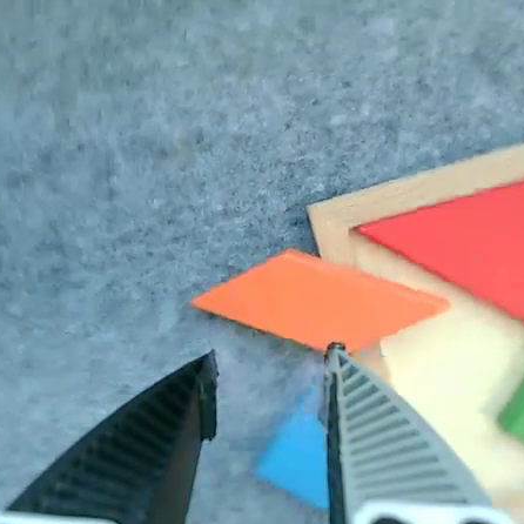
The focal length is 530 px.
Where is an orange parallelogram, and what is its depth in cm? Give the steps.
Position in the image: (317, 301)
Opposite edges: (306, 344), (333, 264)
Size in pixels = √((333 − 306)² + (344 − 264)²) = 84 px
Physical size ≈ 2.6 cm
Distance = focal length × physical size ÷ size in pixels = 530 × 2.6 ÷ 84 = 16.4 cm
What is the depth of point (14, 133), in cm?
16.0
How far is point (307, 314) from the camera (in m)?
0.154
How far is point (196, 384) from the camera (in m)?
0.115
